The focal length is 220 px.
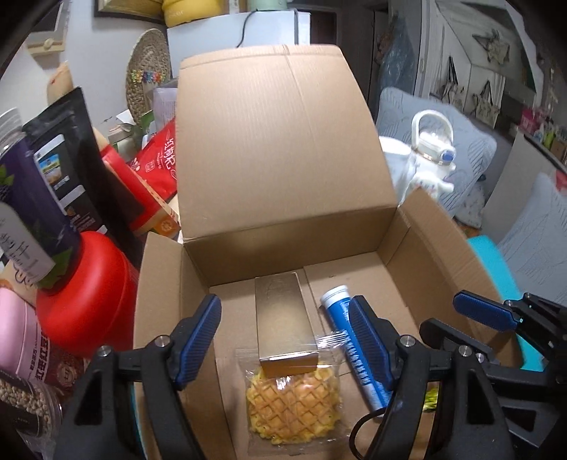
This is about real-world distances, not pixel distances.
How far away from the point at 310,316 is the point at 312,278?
47 mm

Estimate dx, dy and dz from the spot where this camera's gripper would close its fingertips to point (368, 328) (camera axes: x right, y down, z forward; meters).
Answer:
(0.037, 0.003, -0.048)

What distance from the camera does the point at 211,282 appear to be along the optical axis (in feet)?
0.79

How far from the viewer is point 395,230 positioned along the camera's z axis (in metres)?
0.23

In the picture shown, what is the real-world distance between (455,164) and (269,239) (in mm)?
499

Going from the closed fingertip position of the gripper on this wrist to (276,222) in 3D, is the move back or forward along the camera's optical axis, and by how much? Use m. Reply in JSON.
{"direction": "forward", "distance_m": 0.068}

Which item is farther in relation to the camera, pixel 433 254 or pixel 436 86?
pixel 436 86

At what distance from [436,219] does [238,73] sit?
0.27 m

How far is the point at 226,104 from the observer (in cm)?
19.5

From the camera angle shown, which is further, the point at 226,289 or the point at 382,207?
the point at 226,289

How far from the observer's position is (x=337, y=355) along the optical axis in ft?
0.61

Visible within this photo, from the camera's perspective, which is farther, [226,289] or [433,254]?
[226,289]

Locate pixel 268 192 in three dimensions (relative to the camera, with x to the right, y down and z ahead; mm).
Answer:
(-13, -43, 197)

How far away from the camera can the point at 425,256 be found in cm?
18.8

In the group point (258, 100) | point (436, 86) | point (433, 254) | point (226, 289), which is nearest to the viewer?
point (433, 254)

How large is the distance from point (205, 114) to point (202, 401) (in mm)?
264

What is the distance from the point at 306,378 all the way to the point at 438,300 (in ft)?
0.49

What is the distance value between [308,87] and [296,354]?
270 millimetres

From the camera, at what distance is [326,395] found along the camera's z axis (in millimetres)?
148

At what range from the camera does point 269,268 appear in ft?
0.81

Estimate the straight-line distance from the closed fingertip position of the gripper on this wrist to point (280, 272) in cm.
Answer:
13.1

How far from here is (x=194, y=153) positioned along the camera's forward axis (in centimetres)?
18.8

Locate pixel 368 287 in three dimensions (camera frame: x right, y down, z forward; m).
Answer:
(0.105, 0.058, 0.247)

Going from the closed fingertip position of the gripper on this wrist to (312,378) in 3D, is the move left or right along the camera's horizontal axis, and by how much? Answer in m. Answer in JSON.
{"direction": "right", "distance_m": 0.027}

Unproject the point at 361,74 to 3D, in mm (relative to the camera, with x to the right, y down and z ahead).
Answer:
(1034, -2153, 2092)

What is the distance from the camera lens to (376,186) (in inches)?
8.41

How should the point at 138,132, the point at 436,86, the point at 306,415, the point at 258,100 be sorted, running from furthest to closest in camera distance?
the point at 436,86, the point at 138,132, the point at 258,100, the point at 306,415
